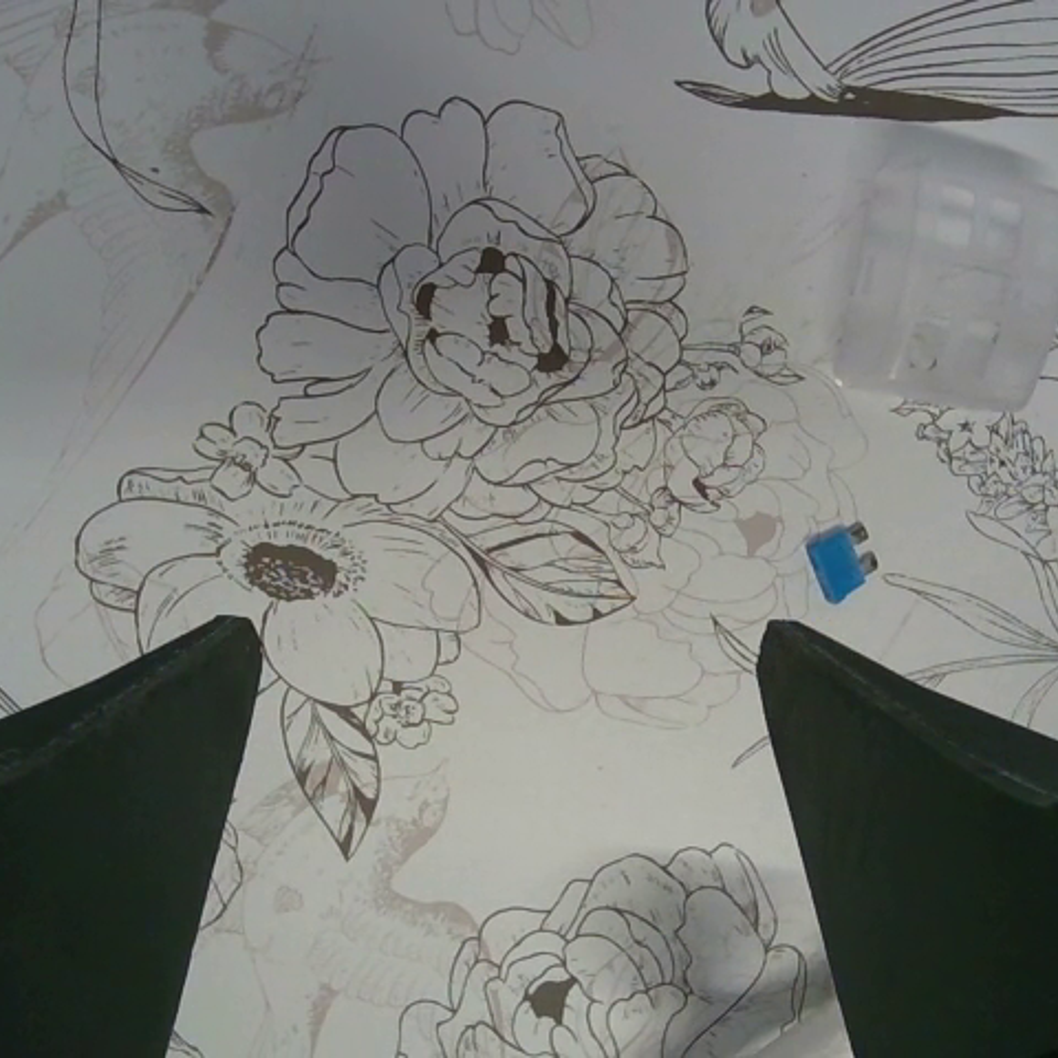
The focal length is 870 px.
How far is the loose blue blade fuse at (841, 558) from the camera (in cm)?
26.9
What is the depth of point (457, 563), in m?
0.229
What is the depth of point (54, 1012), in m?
0.086
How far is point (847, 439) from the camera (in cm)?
24.6
